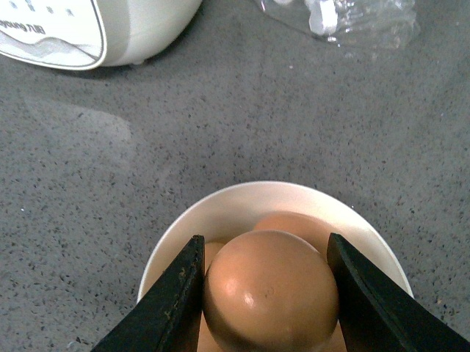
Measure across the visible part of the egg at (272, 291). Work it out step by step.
Real size ≈ 3.7 cm
Edge pixels: (204, 291), (336, 291)
Apparent size = 336 - 204 = 132 px
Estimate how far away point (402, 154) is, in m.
0.227
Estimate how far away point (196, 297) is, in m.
0.086
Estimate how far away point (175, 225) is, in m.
0.139
